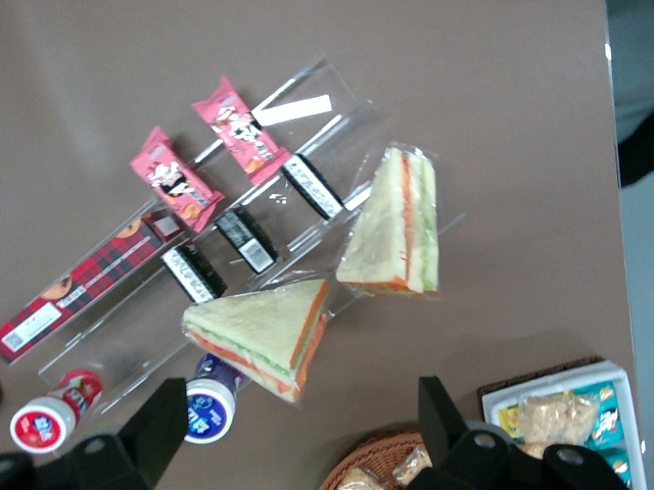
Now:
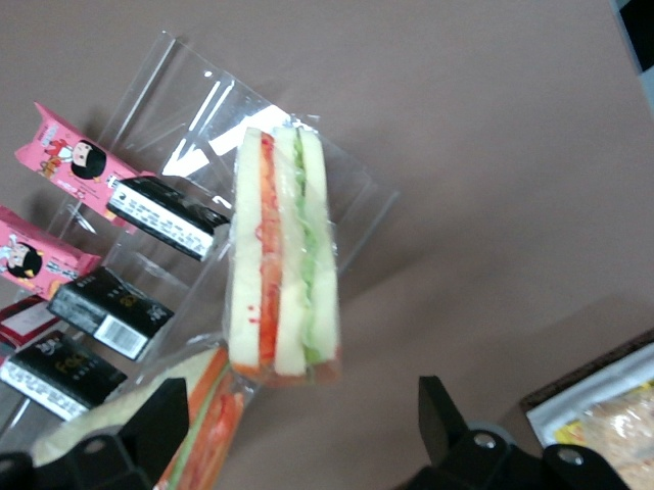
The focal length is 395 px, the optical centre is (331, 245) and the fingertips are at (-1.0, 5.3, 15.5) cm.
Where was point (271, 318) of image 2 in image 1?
[409, 260]
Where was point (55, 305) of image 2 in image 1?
[221, 221]
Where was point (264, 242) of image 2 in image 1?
[405, 219]
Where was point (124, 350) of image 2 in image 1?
[254, 265]
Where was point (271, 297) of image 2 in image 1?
[409, 250]
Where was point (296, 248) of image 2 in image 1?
[421, 228]
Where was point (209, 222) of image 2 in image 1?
[339, 197]
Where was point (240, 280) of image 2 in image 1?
[396, 236]
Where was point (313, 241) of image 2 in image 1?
[429, 227]
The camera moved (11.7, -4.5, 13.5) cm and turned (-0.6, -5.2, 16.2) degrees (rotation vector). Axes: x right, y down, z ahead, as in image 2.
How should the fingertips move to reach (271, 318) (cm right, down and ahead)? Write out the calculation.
Match in image 1: (409, 260)
Lens distortion: small
With the camera's turn undone = (409, 260) rotated by (0.6, 5.2, -16.2) degrees = (447, 228)
Disparity in x = 447 - 271 = 176 px
Pixels from centre = 447 - 331 = 116 px
Depth = (focal length * move right - pixels from centre * move ahead) / disparity = (395 * 11.7 - 116 * 13.5) / 176 = (4621.5 - 1566) / 176 = 3055.5 / 176 = 17.4 cm
Right of the camera = (x - centre x) * depth / focal length = (271 - 331) * 17.4 / 395 = -2.6 cm
Down from the camera = (y - centre y) * depth / focal length = (318 - 245) * 17.4 / 395 = 3.2 cm
Offset = (right, down, depth) - fingertips = (-2.6, 3.2, 17.4) - (-1.0, 5.3, 15.5) = (-1.6, -2.1, 1.9) cm
Between the fingers? no
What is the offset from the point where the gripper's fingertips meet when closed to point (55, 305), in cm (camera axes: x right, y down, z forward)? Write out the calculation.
Match in image 1: (221, 221)
Lens distortion: small
With the camera's turn undone = (221, 221) rotated by (0.6, 5.2, -16.2) degrees = (255, 243)
Disparity in x = 255 - 55 = 200 px
Pixels from centre = 255 - 331 = -76 px
Depth = (focal length * move right - pixels from centre * move ahead) / disparity = (395 * 11.7 - (-76) * 13.5) / 200 = (4621.5 - (-1026)) / 200 = 5647.5 / 200 = 28.2 cm
Right of the camera: about -19.9 cm
Down from the camera: about 4.4 cm
Offset = (right, down, depth) - fingertips = (-19.9, 4.4, 28.2) - (-1.0, 5.3, 15.5) = (-18.9, -0.9, 12.7) cm
Between the fingers? no
